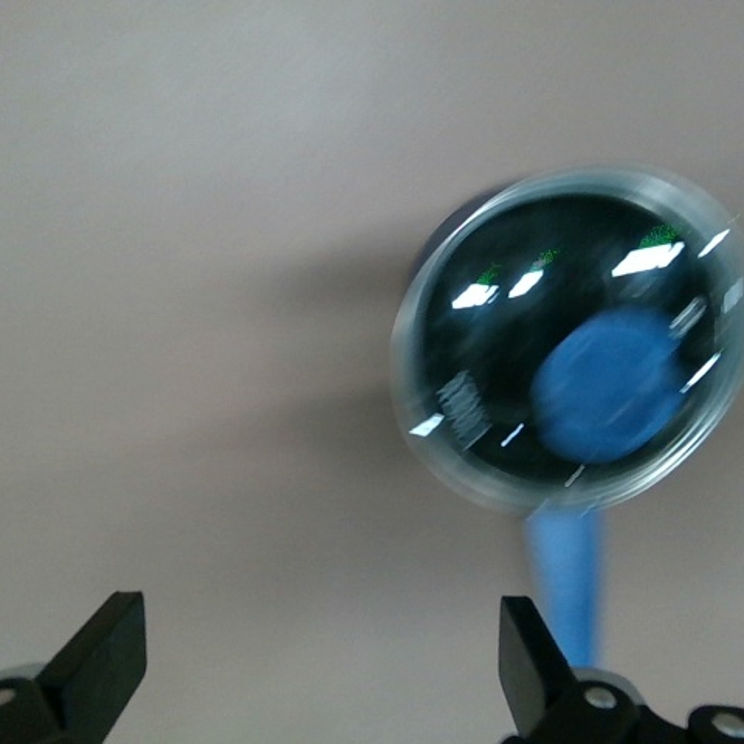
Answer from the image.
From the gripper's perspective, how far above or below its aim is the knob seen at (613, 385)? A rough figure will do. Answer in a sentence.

I'd say 5 centimetres up.

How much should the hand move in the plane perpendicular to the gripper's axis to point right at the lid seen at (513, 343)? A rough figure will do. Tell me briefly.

Approximately 8 centimetres to the right and 7 centimetres up.

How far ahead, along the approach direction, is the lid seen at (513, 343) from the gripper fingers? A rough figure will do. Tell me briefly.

About 12 centimetres.

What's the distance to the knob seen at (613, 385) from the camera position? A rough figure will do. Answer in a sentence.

It's roughly 25 centimetres from the lens.

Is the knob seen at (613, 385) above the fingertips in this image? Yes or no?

Yes.

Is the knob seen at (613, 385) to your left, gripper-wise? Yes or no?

no

